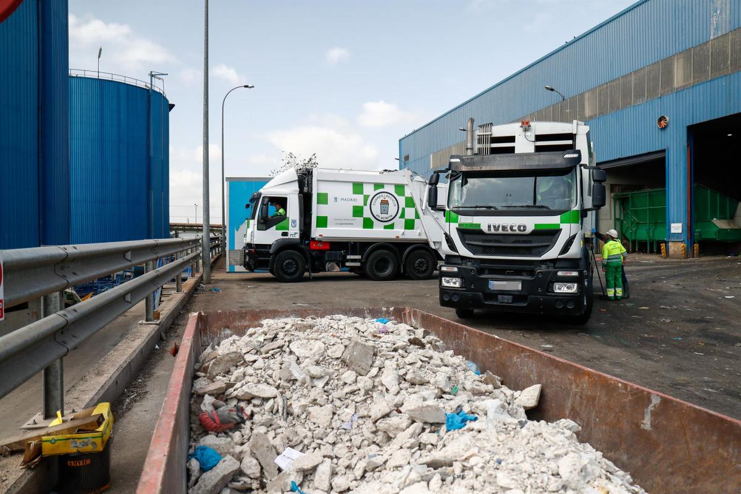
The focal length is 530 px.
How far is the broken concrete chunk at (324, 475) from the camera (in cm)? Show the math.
Edge pixels: (326, 458), (322, 491)
Physical size ≈ 15.3 cm
Size in pixels = √((326 - 322)² + (491 - 458)²) = 33 px
Distance = focal length · physical size / size in pixels = 530 · 15.3 / 33 = 245.7 cm
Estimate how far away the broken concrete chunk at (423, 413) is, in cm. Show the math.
Edge pixels: (406, 413), (445, 413)
Physical size ≈ 20.8 cm
Size in pixels = 445 - 406 = 39 px
Distance = focal length · physical size / size in pixels = 530 · 20.8 / 39 = 282.7 cm
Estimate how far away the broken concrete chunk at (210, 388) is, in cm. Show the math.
Edge pixels: (195, 393), (226, 384)
Physical size ≈ 18.9 cm
Size in pixels = √((226 - 195)² + (393 - 384)²) = 32 px
Distance = focal length · physical size / size in pixels = 530 · 18.9 / 32 = 313.0 cm
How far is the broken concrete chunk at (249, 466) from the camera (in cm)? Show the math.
Edge pixels: (250, 454), (250, 478)
Physical size ≈ 11.2 cm
Size in pixels = 478 - 454 = 24 px
Distance = focal length · physical size / size in pixels = 530 · 11.2 / 24 = 247.3 cm
